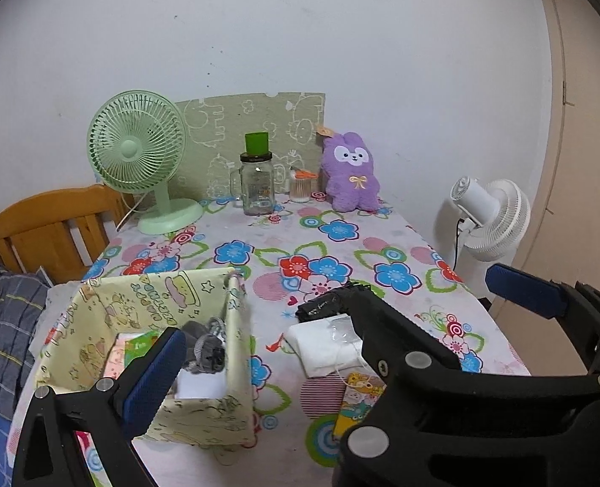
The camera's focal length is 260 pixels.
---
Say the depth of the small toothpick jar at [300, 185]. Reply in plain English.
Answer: Maybe 64.9 centimetres.
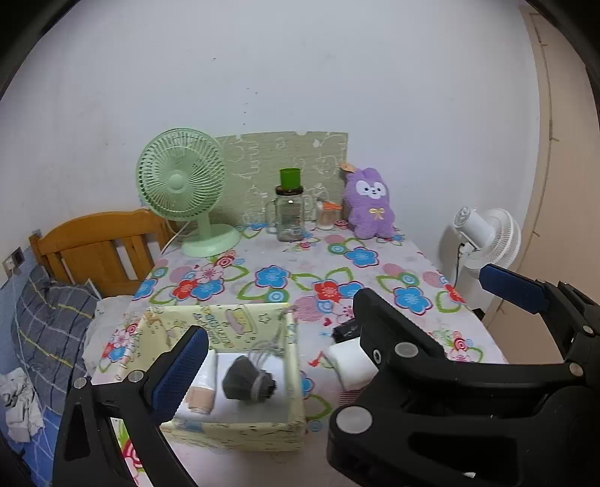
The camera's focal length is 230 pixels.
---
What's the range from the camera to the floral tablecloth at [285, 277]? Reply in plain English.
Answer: The camera is 48.1 centimetres from the floral tablecloth at [285, 277].
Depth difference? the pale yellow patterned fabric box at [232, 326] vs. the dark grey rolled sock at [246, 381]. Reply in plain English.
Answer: Roughly 4.4 centimetres farther from the camera.
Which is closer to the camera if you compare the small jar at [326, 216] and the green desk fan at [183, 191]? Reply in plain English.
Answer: The closer one is the green desk fan.
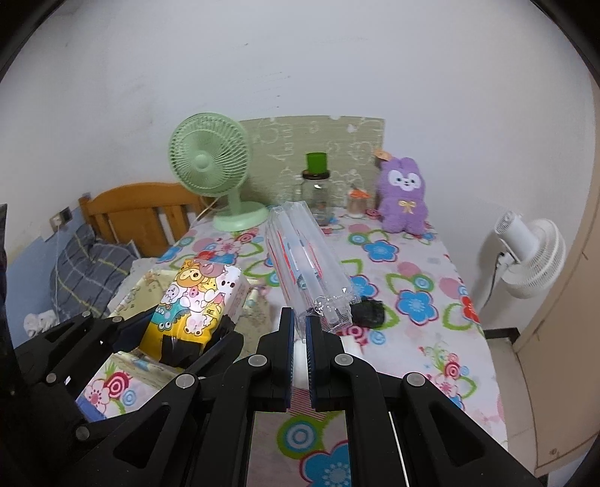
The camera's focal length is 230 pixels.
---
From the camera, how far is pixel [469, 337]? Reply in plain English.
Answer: It's about 28.6 centimetres away.
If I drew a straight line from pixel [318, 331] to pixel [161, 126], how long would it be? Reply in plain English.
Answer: Roughly 89.6 centimetres.
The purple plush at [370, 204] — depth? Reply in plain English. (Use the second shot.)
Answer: Roughly 60.6 centimetres from the viewpoint.
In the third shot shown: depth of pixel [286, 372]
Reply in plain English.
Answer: Pixel [286, 372] sits about 7.6 centimetres away.
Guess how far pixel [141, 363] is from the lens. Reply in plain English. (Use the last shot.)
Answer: 18.2 centimetres from the camera.
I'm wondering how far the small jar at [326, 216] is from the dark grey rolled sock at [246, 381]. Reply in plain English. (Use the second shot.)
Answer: It's about 51.8 centimetres.
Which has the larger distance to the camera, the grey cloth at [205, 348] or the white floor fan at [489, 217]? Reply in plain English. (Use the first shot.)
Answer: The white floor fan is the more distant one.
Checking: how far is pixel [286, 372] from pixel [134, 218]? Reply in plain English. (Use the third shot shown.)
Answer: roughly 110.2 centimetres
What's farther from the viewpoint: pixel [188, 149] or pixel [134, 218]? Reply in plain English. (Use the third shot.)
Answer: Pixel [134, 218] is farther.
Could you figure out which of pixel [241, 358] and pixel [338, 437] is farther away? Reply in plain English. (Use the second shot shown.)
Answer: Pixel [241, 358] is the more distant one.
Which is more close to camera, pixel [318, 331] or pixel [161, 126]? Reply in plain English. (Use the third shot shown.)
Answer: Going with pixel [318, 331].
